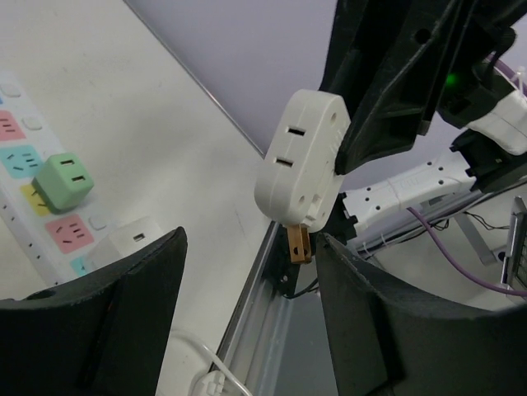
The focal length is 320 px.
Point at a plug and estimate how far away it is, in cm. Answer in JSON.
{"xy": [62, 181], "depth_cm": 28.0}
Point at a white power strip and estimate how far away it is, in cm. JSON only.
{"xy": [43, 233], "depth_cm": 28.8}
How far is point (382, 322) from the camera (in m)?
0.068
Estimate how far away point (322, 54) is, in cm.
69.8
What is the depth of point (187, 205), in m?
0.492
